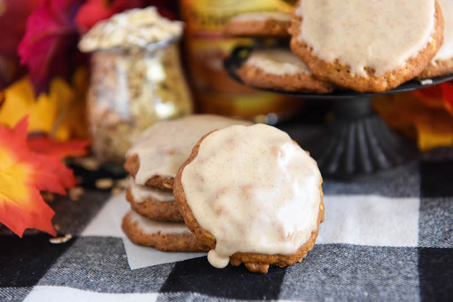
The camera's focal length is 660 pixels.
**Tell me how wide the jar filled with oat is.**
6.4cm

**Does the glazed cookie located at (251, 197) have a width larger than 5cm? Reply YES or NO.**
YES

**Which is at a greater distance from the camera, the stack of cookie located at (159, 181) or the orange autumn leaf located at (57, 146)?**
the orange autumn leaf

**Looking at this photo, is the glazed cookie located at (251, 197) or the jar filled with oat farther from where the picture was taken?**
the jar filled with oat

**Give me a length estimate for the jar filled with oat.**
10.1cm

